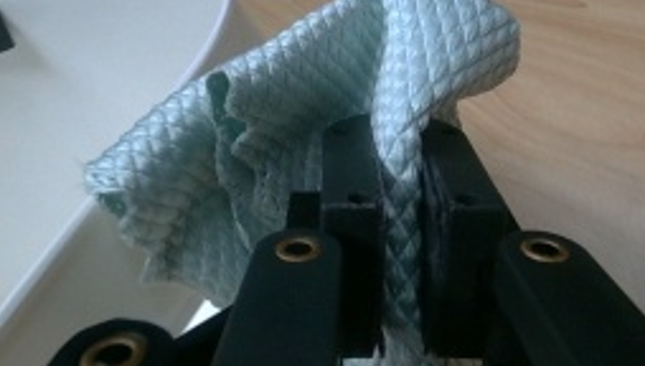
**Question:** Looking at this photo, what's the depth of point (x=463, y=158) (inches)?
**Answer:** 3.4 inches

**Question:** Which sits closer to the camera, point (x=163, y=85) or point (x=3, y=257), in this frame?
**Answer:** Point (x=163, y=85)

**Question:** How far into the scene is point (x=440, y=306), counting from the camera (inches)?
**Answer:** 3.1 inches

**Question:** I need to know which is nearer the camera, point (x=529, y=303) or point (x=359, y=138).
**Answer:** Point (x=529, y=303)

